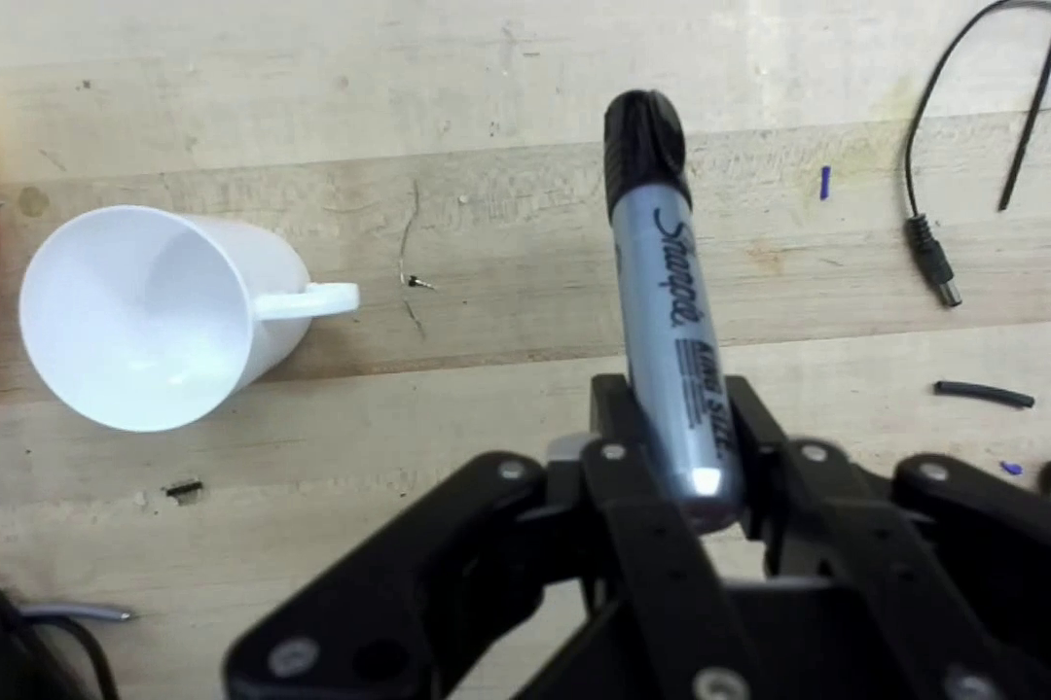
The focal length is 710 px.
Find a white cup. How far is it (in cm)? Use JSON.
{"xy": [142, 321], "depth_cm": 29.1}
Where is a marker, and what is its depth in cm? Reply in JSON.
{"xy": [667, 283], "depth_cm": 16.8}
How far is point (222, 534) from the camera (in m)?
0.326
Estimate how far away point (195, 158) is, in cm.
29.9
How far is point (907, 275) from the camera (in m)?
0.317
